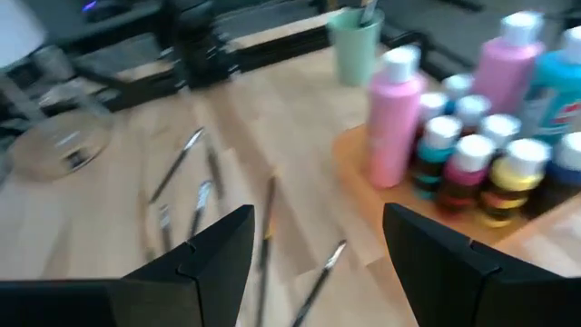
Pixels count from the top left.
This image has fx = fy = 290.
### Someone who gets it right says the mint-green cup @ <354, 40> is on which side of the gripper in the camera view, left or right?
right

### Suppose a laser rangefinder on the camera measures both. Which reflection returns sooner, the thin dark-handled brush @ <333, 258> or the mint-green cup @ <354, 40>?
the thin dark-handled brush

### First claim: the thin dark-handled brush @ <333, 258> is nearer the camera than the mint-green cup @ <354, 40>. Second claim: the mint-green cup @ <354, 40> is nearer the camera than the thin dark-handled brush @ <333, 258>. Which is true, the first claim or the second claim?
the first claim

